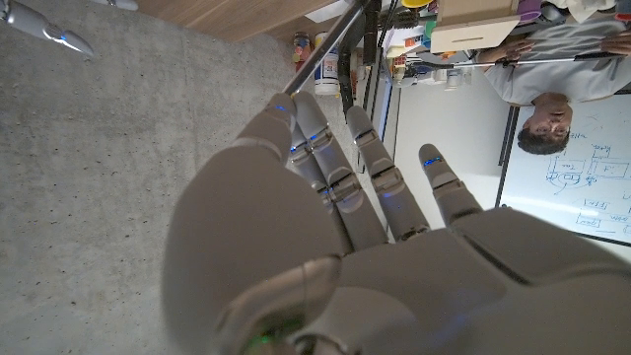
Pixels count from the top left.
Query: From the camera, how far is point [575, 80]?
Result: Approximately 43.3 inches
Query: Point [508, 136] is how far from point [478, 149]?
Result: Approximately 11.6 inches
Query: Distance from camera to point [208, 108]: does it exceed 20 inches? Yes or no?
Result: Yes
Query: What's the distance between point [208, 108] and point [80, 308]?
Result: Approximately 25.9 inches
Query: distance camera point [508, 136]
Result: Approximately 59.2 inches
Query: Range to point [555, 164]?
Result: Approximately 54.2 inches
